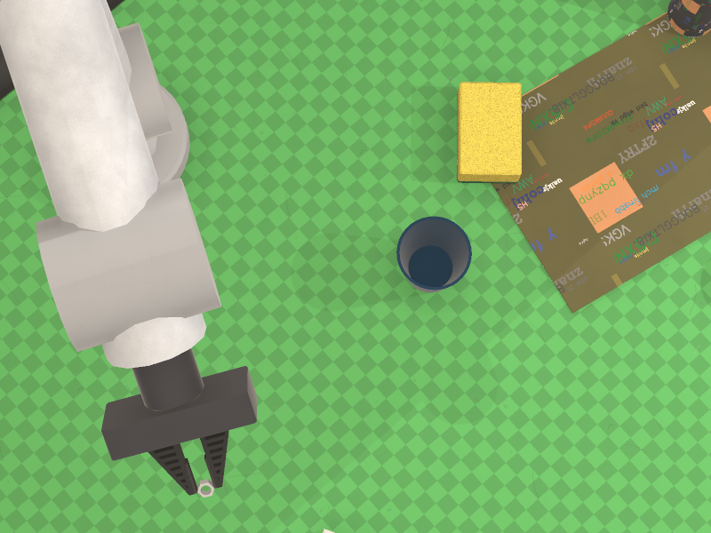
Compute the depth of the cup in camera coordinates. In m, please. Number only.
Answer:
1.67
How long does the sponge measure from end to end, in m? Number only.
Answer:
0.10
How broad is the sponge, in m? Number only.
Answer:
0.07
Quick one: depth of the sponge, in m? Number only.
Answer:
1.66
